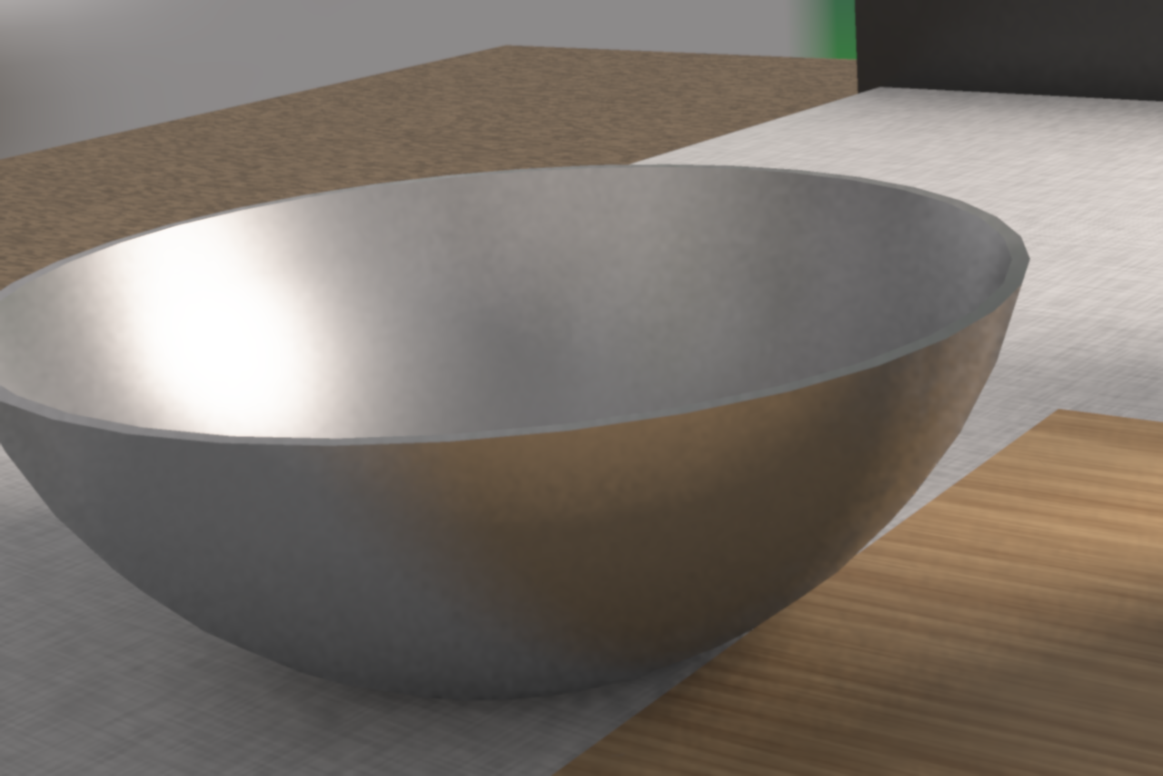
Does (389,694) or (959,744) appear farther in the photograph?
(389,694)

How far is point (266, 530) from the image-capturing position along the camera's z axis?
11.24 inches

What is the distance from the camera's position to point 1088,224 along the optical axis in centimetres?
62.7

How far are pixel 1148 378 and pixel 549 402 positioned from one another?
0.15 m

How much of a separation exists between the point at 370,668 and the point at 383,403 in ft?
0.40

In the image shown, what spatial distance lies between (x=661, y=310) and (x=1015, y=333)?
0.13 m

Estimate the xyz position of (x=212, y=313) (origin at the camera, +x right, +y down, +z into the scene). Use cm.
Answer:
(-7.6, -1.5, 41.8)

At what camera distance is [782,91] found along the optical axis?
5.19 metres

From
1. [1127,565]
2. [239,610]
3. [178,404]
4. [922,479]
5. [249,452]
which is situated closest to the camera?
[249,452]

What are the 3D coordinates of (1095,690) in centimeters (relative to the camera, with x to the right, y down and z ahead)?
(8.2, 4.8, 32.6)

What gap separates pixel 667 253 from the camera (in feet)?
1.43

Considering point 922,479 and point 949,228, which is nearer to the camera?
point 922,479

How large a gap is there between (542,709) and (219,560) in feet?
0.22

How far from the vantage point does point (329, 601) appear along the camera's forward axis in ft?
0.97

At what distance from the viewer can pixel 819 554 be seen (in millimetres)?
313

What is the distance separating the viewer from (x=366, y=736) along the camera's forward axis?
1.087ft

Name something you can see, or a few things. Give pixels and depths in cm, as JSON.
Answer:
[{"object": "bowl", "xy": [503, 347], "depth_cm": 43.9}]

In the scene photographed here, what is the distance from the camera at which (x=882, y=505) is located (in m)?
0.32
